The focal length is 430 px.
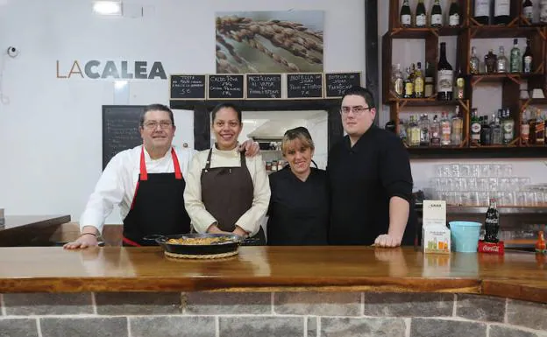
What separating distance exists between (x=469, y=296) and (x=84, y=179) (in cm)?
371

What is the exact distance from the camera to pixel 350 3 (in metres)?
4.13

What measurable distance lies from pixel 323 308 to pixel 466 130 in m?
2.93

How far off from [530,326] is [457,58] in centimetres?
322

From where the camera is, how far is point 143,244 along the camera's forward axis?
2566mm

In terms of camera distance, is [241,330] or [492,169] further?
[492,169]

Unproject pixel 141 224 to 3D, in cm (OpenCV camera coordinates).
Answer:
(-78, 33, 256)

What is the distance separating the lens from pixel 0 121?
4.14m

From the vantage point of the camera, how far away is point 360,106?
230 centimetres

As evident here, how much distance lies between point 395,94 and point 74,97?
3.02 metres

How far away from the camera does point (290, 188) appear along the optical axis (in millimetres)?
2549

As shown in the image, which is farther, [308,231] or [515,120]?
[515,120]

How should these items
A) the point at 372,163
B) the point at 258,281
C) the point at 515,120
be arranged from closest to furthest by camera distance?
the point at 258,281 → the point at 372,163 → the point at 515,120

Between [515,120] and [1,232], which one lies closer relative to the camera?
[1,232]

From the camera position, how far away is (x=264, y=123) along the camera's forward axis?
487 centimetres

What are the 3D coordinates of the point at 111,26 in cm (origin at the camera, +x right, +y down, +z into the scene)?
(-154, -135, 411)

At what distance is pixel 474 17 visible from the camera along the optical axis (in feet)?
12.7

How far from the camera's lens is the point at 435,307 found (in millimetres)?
1454

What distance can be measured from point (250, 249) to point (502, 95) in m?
3.30

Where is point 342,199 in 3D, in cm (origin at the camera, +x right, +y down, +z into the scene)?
(39, 17, 246)

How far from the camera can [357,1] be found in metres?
4.13

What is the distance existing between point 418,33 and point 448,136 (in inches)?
38.8

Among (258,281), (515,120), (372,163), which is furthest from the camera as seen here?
(515,120)
